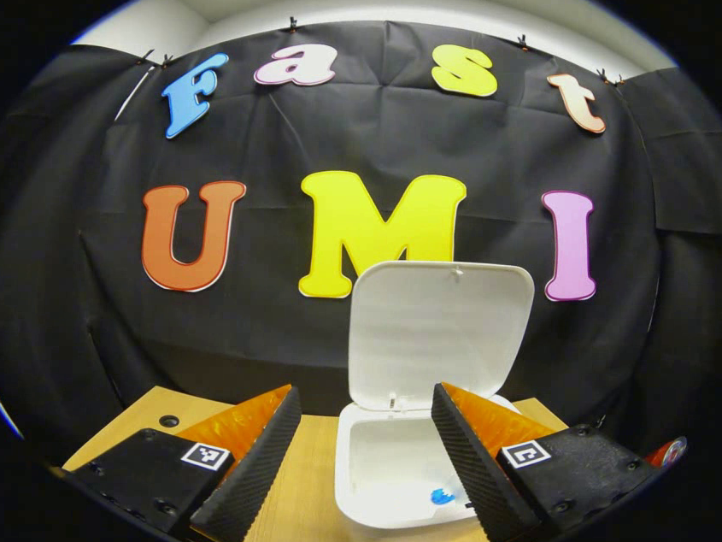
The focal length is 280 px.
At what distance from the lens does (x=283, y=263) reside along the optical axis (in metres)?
0.568

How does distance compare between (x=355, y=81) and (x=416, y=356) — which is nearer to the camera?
(x=416, y=356)

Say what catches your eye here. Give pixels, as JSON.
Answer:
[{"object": "blue crumpled paper", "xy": [440, 497]}, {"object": "white bin", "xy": [390, 467]}]

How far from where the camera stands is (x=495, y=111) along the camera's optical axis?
1.867 feet

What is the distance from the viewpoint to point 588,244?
534mm

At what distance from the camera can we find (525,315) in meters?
0.246

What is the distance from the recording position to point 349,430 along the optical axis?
0.241 metres

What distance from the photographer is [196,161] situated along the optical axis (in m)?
0.567

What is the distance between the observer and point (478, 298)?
0.239 metres

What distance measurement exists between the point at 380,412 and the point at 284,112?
0.742 m

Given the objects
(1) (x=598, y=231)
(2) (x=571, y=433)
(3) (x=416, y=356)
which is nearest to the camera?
(2) (x=571, y=433)

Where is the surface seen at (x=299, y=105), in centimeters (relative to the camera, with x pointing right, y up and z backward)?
(-16.3, 48.3, -57.2)

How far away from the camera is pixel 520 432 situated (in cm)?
7.8

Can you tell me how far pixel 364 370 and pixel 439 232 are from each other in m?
0.405

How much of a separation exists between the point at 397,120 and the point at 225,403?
925 mm

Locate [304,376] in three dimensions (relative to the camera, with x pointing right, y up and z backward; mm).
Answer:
(-133, -277, -582)

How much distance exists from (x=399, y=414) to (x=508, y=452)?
0.238 meters
